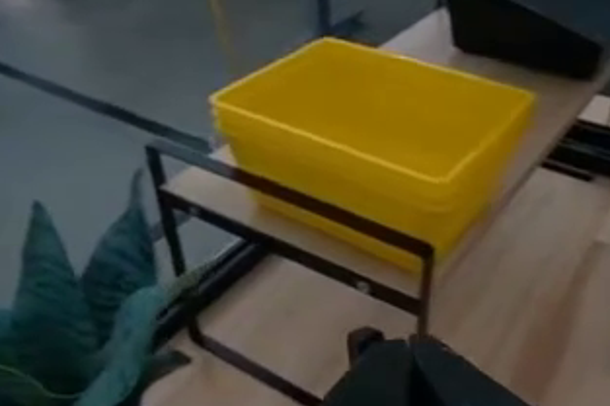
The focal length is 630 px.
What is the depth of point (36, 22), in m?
3.564
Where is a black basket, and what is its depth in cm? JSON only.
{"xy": [499, 30], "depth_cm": 55.3}
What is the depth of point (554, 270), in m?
0.575
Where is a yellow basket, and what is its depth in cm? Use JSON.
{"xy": [379, 129], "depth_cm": 41.9}
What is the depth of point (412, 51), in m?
0.601
